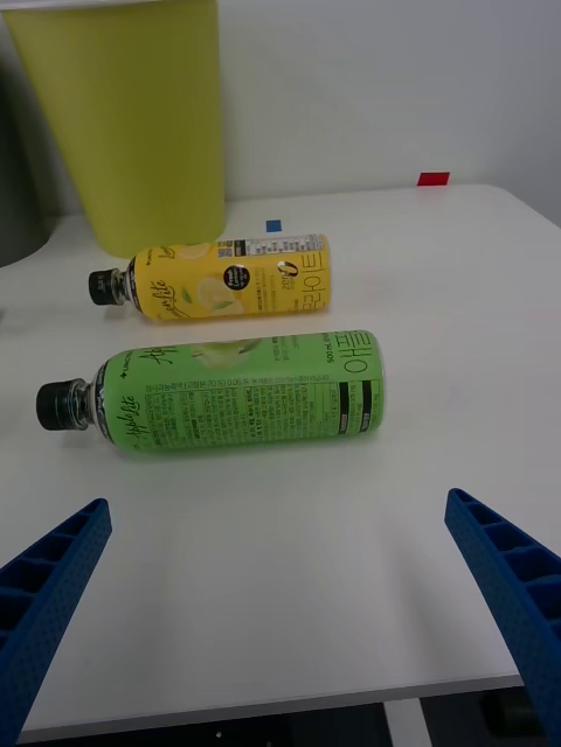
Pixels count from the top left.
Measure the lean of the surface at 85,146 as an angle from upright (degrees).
8
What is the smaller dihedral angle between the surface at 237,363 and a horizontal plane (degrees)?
17
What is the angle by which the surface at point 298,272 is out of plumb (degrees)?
27
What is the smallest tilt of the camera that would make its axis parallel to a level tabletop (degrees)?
39
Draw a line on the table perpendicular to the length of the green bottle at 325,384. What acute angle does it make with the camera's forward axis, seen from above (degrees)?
4
